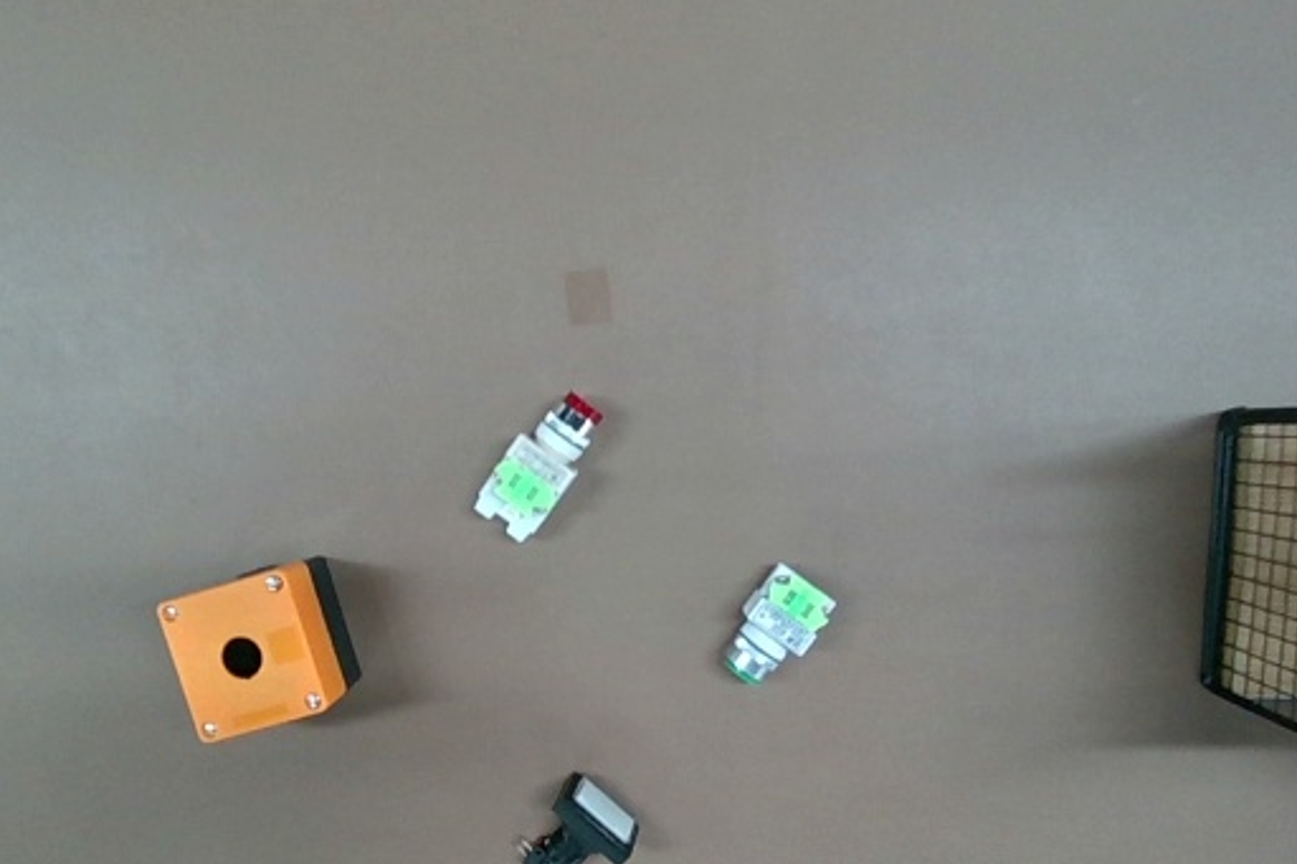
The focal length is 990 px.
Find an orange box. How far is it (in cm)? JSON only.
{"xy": [259, 644], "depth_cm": 49.1}
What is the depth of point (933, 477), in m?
0.542
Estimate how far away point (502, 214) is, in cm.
53.3
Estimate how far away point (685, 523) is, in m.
0.549
